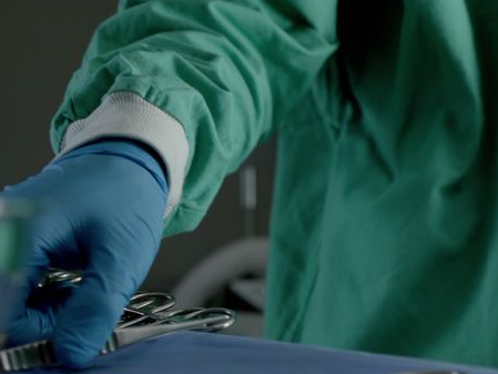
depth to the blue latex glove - 108 centimetres.
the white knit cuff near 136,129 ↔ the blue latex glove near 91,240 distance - 12 centimetres.
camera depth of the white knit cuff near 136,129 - 117 centimetres.
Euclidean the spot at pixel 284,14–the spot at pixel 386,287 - 26 centimetres.
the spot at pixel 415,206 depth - 141 centimetres.
